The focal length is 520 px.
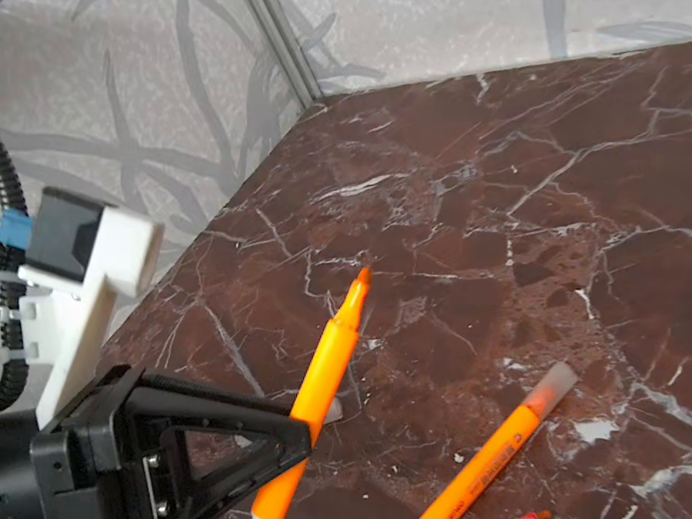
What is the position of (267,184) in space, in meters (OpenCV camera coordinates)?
(-0.111, -0.092, 0.725)

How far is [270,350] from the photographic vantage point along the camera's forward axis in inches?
18.99

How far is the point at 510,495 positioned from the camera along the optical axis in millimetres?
298

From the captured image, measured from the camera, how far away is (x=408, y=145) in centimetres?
62.0

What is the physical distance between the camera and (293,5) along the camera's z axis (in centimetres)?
80.4

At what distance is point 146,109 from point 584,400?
2.074 ft

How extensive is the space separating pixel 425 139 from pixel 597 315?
0.309 meters

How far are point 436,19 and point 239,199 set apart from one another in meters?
0.323

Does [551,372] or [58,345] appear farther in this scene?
[551,372]

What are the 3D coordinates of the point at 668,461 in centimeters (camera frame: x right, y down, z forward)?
(16.5, 9.9, 27.9)

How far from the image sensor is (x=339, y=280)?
50.8cm

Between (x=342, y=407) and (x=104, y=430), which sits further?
(x=342, y=407)

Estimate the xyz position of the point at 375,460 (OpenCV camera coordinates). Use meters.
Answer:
(0.019, 0.130, 0.351)

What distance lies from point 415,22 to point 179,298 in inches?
17.30

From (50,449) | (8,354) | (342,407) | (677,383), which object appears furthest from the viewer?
(342,407)

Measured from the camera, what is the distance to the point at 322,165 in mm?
690

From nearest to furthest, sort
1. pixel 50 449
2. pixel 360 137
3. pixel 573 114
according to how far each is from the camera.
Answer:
pixel 50 449
pixel 573 114
pixel 360 137

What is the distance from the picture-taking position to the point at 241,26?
0.807m

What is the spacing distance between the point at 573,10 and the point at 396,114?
0.672 ft

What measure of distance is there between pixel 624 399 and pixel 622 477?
0.151ft

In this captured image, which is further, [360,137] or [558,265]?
[360,137]

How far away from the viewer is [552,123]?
0.528 metres

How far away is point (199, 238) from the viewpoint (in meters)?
0.708
